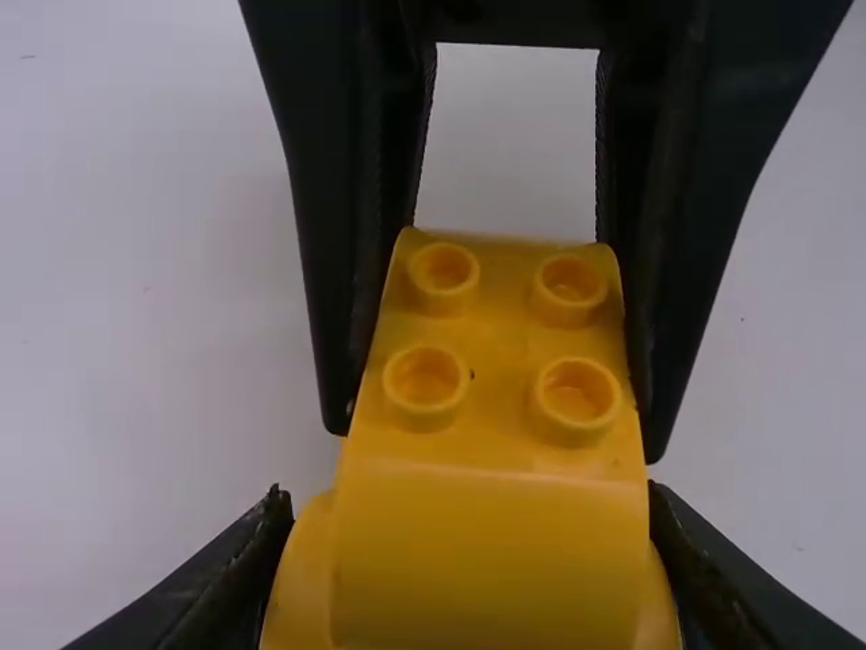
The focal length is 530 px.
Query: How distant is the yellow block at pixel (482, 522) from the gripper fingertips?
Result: Around 4cm
